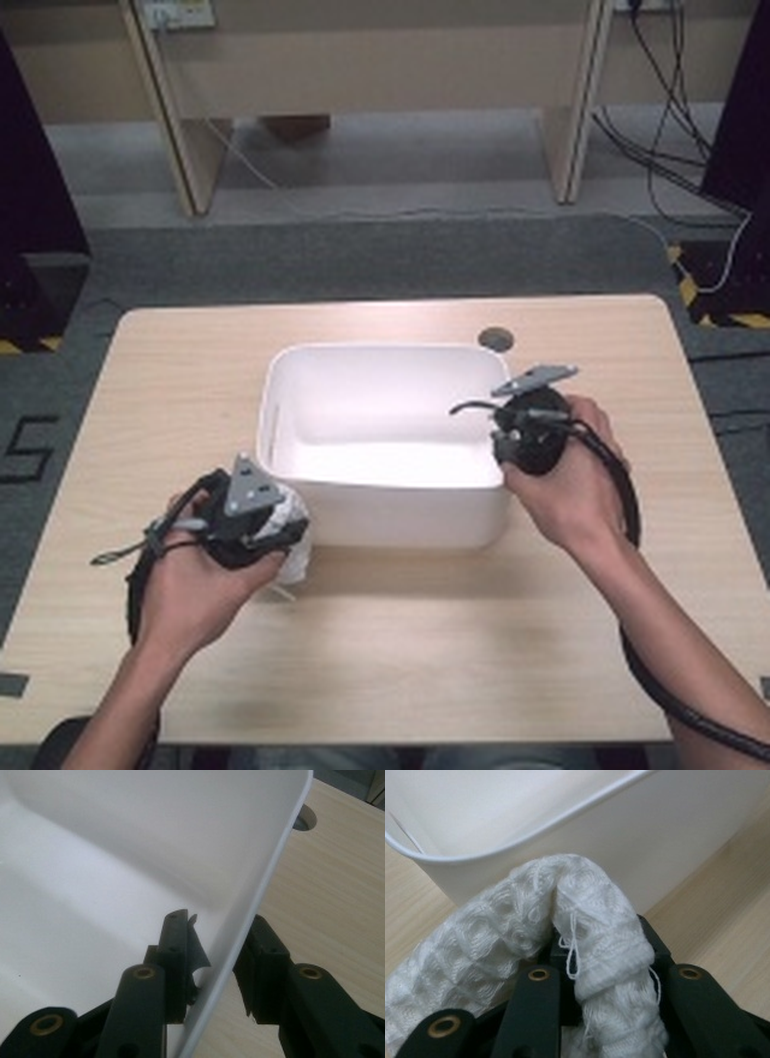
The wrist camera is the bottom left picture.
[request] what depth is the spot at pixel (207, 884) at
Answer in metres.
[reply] 0.236 metres
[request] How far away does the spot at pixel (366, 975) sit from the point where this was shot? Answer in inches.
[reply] 9.3 inches
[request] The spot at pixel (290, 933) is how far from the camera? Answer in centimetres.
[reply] 24.5 centimetres
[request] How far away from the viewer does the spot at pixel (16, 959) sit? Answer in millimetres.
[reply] 199 millimetres
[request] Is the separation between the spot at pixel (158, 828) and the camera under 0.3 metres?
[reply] yep
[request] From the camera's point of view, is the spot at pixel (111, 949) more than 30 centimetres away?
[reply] nope
